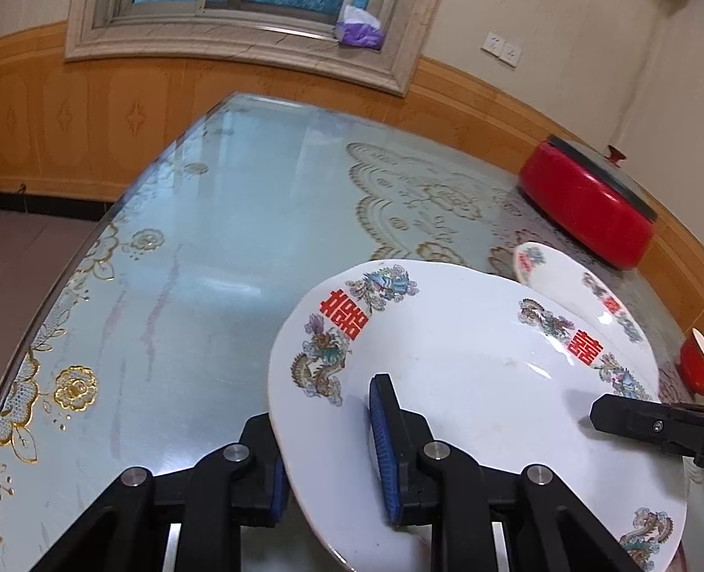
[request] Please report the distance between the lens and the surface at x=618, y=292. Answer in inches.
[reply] 15.9
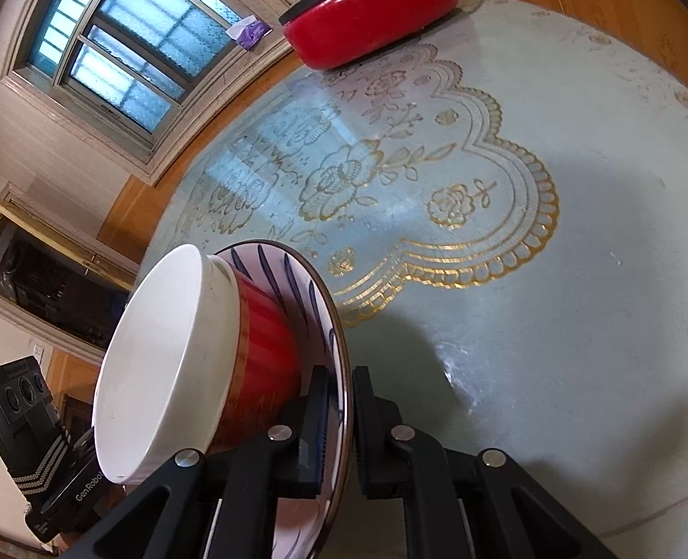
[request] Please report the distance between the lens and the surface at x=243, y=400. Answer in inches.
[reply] 3.7
